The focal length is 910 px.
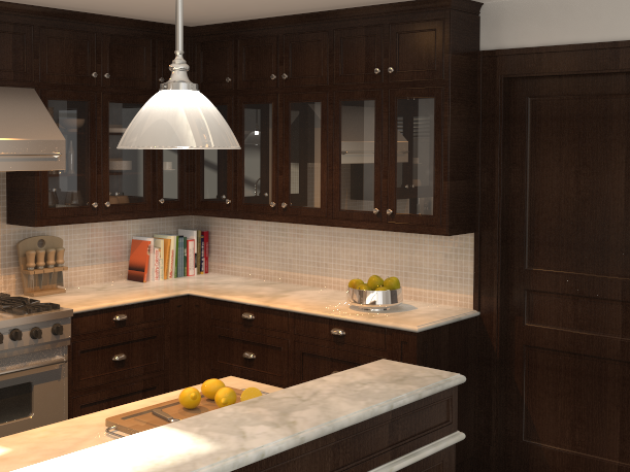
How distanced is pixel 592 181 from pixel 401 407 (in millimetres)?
2455

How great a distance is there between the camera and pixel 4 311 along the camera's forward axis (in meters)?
4.89

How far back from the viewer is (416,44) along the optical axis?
4863 millimetres

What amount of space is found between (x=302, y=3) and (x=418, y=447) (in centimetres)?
290

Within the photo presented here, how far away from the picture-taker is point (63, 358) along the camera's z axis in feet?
16.2

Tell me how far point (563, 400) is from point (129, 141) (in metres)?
3.41

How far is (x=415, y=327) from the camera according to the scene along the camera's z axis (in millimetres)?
4619

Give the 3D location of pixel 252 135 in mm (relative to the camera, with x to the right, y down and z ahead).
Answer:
(-395, -631, 5674)

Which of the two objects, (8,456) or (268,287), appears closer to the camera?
(8,456)

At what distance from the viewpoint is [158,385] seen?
556cm

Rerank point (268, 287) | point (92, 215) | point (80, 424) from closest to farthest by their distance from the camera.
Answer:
1. point (80, 424)
2. point (92, 215)
3. point (268, 287)

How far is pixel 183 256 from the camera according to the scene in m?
6.20

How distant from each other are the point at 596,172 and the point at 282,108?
1881mm

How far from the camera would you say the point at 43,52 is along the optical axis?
509cm

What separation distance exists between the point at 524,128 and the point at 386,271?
1195 mm

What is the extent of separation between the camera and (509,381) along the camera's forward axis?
509 centimetres

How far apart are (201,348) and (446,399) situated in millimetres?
2966

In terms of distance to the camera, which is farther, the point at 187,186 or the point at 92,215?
the point at 187,186

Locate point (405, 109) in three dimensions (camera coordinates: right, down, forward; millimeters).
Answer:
(493, -688, 4932)

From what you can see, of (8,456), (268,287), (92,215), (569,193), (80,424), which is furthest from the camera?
(268,287)

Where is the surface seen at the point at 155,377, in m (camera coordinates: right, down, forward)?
(-0.97, 0.85, 5.53)

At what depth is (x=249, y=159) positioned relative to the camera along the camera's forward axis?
570 cm

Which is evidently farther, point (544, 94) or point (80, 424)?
point (544, 94)
